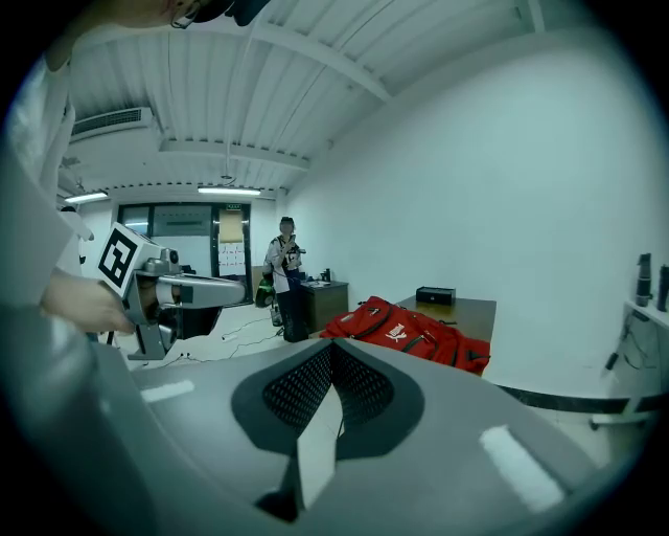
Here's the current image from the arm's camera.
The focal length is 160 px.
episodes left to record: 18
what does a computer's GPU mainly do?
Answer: Renders graphics and runs parallel computations
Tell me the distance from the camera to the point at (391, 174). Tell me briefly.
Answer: About 1.32 meters from the camera.
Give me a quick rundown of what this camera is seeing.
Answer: It's a wide fisheye view of a pale-walled room with a ribbed ceiling, with dark gripper jaws in the foreground. A hand on the left holds another device with a black and white square marker, and a red fabric item with a white logo lies on a table. Someone in a cap stands farther back near a desk and a glass door.
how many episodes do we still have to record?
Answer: 18 episodes
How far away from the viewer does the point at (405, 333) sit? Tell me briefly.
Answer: It's about 0.46 meters away.
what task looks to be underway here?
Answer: Handling a red fabric item with hand-held grippers
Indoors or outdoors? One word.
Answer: Indoors
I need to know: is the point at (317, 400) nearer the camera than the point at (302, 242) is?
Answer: Yep.
